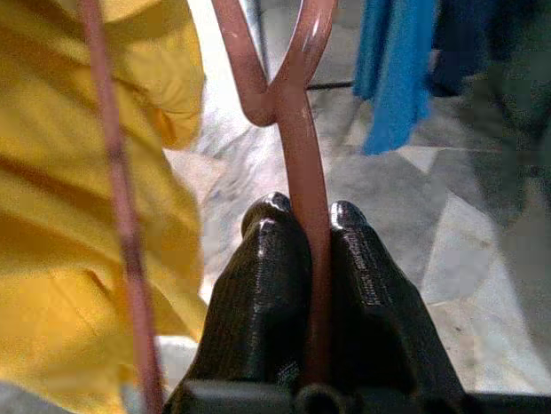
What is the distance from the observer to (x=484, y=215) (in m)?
0.85

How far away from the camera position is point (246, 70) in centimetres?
10.3

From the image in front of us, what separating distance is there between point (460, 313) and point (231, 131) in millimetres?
798

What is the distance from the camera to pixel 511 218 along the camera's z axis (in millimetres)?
835

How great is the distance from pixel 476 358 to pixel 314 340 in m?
0.78

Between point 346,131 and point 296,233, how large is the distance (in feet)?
3.36

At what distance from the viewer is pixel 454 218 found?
0.85 meters

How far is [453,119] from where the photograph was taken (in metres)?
1.01

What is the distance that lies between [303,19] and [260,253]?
0.191ft

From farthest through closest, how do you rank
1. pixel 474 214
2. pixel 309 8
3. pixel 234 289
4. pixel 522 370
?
pixel 474 214, pixel 522 370, pixel 309 8, pixel 234 289

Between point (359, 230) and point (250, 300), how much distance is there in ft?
0.10

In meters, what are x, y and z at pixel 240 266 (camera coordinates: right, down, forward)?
(-0.007, 0.011, 0.069)

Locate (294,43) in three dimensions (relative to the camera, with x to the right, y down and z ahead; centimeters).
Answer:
(0.5, -4.0, 8.9)

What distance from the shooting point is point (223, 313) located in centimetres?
6.2

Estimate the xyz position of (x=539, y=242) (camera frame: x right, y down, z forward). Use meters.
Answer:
(0.591, 0.078, 0.803)

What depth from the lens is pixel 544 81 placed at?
76.5 centimetres

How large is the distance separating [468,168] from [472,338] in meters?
0.42

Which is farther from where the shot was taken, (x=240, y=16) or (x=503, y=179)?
(x=503, y=179)

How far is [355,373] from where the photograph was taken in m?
0.06

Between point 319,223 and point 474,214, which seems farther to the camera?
point 474,214

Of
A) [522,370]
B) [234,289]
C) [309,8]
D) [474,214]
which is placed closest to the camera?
[234,289]

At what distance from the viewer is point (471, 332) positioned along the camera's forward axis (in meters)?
0.72

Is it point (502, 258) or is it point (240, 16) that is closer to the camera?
point (240, 16)
